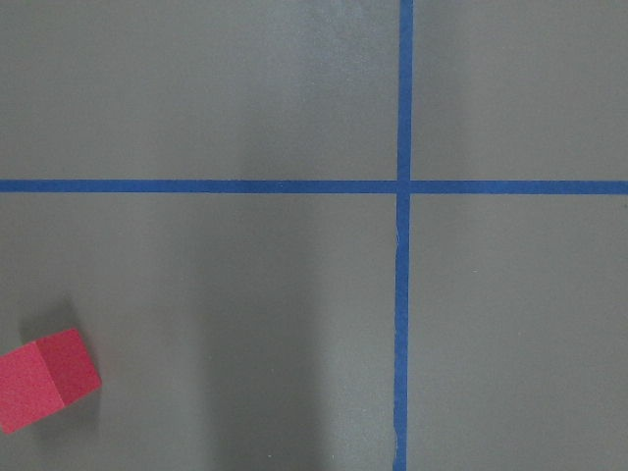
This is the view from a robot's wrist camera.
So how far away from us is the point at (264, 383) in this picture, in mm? Somewhere near 351 millimeters.
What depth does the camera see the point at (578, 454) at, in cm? The camera is 33.6 centimeters from the point at (578, 454).
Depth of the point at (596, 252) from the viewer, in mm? Close to 334 millimeters.
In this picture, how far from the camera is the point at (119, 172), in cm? Somewhere near 35.8 centimeters.
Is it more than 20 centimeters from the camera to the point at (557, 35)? yes
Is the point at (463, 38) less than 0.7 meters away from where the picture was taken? yes
